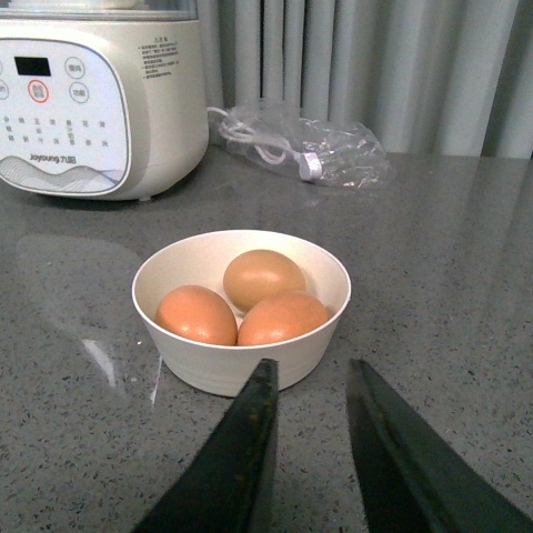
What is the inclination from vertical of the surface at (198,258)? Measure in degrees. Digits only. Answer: 22
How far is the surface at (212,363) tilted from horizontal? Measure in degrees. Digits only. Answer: 75
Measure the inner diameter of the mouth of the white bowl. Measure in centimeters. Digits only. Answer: 11.3
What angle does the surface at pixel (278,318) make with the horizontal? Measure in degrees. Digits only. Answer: 15
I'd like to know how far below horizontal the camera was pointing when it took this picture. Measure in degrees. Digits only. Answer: 30
